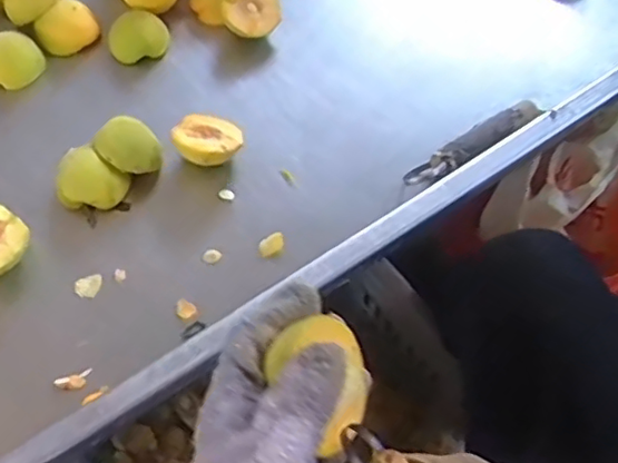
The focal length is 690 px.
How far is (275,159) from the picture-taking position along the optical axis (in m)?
0.597

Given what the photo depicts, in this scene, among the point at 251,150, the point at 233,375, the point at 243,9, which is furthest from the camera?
the point at 243,9

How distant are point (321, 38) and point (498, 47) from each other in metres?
0.179

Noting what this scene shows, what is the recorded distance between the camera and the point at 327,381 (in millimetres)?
316

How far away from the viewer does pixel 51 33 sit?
660 mm

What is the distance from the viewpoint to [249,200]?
0.582 meters

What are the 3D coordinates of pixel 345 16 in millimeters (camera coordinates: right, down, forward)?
(38, -221, 709)

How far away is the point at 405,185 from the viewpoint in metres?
0.579

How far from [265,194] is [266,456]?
31.5cm

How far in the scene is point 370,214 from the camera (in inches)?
22.73

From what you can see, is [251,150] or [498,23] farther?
[498,23]

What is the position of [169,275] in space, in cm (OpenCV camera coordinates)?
(-11.1, 3.5, 54.4)

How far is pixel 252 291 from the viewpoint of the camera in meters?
0.540

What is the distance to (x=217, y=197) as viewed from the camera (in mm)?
586

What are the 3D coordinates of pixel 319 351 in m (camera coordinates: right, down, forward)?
(0.005, 0.057, 0.327)

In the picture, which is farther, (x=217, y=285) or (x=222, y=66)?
(x=222, y=66)

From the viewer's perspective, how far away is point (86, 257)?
0.545 m

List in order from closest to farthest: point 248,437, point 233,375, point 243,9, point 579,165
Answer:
point 248,437
point 233,375
point 243,9
point 579,165

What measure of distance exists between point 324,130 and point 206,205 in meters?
0.126

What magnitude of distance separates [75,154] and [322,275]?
233 millimetres

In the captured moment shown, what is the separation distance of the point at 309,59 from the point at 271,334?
1.262ft

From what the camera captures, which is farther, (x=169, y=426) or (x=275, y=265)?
(x=169, y=426)

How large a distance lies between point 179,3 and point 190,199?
9.47 inches
